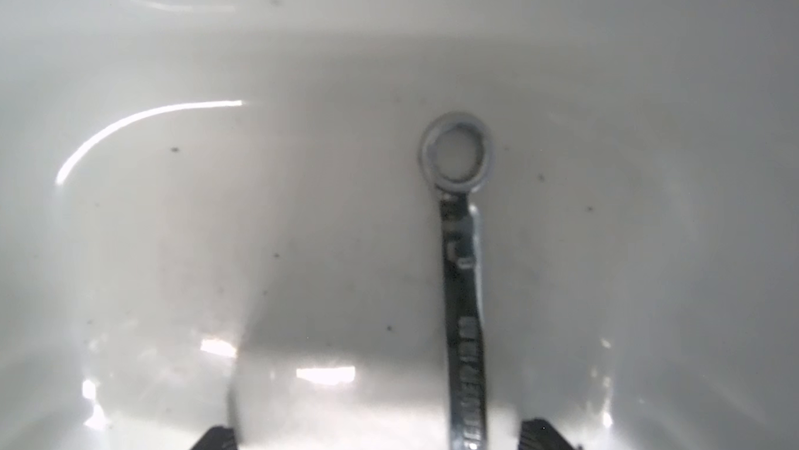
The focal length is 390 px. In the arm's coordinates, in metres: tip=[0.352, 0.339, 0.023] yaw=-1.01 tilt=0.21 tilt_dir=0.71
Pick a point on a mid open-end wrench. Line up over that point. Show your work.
Mid open-end wrench: at (469, 439)
Spot straight below the gripper: (368, 422)
Error right in the picture ≈ 0.026 m
Error up in the picture ≈ -0.004 m
Picture right, in the arm's axes = (cos(yaw), sin(yaw)) = (cos(-1.01), sin(-1.01)) = (0.532, -0.847)
Picture up, in the arm's axes = (-sin(yaw), cos(yaw)) = (0.847, 0.532)
Move = error right · picture right + error up · picture up = 0.026 · (0.532, -0.847) + (-0.004) · (0.847, 0.532) = (0.010, -0.024) m
Goal = tip + move = (0.352, 0.339) + (0.010, -0.024) = (0.362, 0.315) m
Length of the move = √(0.010² + (-0.024)²) = 0.026 m
Already lined up (within 0.02 m)? 0.026 ≥ 0.02, so no
